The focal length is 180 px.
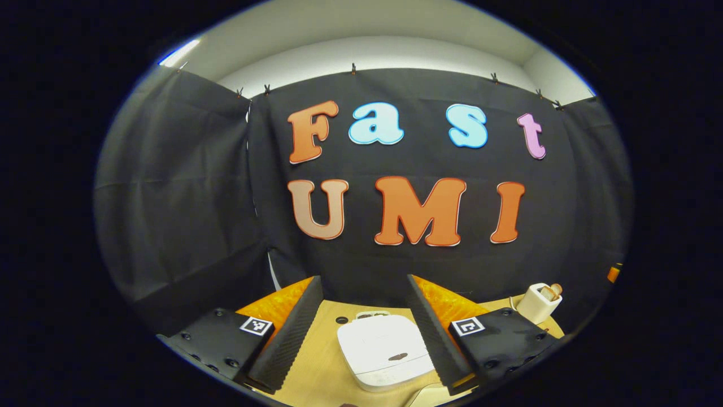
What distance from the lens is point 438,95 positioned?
0.616 m

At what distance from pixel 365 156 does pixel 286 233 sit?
0.632 m

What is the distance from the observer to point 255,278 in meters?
0.785

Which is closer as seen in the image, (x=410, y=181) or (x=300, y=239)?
(x=410, y=181)

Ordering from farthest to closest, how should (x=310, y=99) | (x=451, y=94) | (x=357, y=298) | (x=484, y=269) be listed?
(x=357, y=298) → (x=310, y=99) → (x=484, y=269) → (x=451, y=94)

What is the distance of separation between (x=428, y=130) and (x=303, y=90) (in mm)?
706

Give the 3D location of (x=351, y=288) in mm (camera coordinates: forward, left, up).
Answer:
(847, 55, -486)

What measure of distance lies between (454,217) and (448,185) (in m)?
0.149

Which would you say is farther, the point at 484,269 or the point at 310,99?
the point at 310,99

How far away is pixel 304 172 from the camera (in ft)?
2.680

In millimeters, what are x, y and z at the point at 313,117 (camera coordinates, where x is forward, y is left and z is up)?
(772, 243, 496)

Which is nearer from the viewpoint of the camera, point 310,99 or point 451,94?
point 451,94

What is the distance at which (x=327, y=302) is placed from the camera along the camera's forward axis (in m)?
0.816

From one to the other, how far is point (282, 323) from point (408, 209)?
2.208 feet

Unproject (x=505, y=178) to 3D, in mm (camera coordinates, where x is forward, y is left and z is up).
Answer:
(597, -628, 132)

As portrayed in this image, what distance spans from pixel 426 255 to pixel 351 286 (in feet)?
1.391

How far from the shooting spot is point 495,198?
62.1 centimetres

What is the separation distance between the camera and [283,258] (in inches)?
37.60

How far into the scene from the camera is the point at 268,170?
34.88 inches

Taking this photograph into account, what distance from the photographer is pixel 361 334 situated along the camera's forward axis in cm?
40.2

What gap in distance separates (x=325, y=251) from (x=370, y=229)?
276 mm

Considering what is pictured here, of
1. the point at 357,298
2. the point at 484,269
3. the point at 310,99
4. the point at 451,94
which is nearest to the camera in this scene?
the point at 451,94

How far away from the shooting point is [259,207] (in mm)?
908
